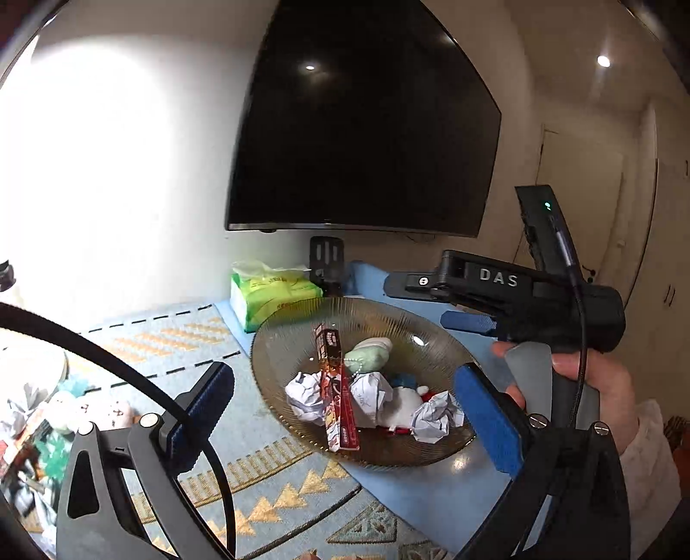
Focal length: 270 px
In this image, is the three-ball plush skewer at x=370, y=350 over 0.6 meters away from the camera? -> No
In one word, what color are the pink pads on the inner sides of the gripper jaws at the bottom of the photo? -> Blue
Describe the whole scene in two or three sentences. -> A table with a patterned covering holds a translucent brownish bowl containing crumpled white paper, a long red package and some small soft-looking items. A hand on the right holds a black gripper device marked DAS, while more small items are piled at the left. Behind the table are a green tissue pack, a large dark screen on a pale wall, and a door and cabinets to the right.
